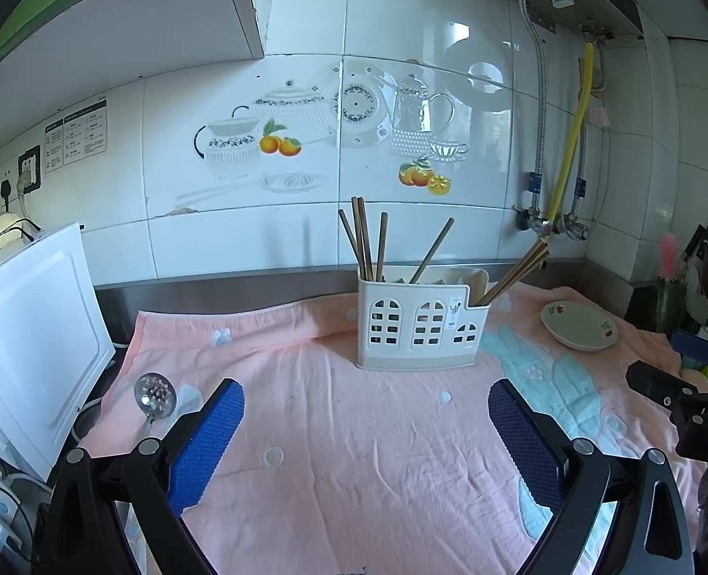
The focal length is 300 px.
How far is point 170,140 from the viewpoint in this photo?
376mm

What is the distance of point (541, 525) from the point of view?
19.2 centimetres

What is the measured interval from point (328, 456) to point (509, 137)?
24.02 inches

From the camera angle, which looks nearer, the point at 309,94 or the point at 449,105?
the point at 309,94

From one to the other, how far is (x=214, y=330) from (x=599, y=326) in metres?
0.774

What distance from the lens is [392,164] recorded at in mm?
471

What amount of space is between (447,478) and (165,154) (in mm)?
589

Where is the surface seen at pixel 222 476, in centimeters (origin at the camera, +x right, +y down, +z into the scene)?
(-14.4, 20.1, 25.9)

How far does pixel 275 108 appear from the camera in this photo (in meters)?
0.397

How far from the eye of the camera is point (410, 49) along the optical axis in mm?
388

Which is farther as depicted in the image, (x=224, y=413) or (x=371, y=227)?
(x=371, y=227)

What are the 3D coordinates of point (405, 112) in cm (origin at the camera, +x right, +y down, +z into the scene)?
(8.2, -28.8, 43.7)

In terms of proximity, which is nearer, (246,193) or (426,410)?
(426,410)

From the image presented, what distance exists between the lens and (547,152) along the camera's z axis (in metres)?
0.507

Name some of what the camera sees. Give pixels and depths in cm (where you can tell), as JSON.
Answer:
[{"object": "perforated metal skimmer spoon", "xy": [154, 398], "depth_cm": 32.3}, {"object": "pink terry towel", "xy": [363, 451], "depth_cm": 30.8}, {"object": "white plastic appliance", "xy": [27, 342]}]

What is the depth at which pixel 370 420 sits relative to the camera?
0.352 metres

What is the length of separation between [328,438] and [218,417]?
268 millimetres

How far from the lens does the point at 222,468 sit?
269mm
